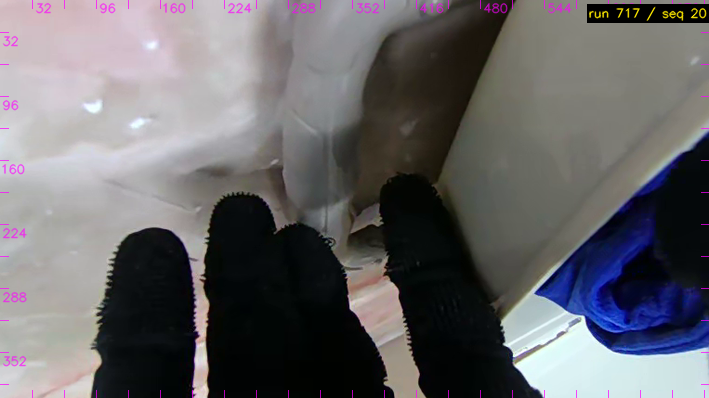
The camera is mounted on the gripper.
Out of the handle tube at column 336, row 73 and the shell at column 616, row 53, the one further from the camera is the handle tube.
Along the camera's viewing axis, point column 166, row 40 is 0.10 m out.
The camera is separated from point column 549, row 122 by 0.09 m.
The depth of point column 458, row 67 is 0.14 m.
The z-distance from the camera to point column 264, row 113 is 0.13 m.
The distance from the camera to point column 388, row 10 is 0.10 m.
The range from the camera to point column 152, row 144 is 0.12 m.
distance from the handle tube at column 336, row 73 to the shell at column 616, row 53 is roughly 0.05 m
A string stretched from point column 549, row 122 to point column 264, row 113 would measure 0.07 m.
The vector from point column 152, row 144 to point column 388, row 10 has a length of 0.06 m.
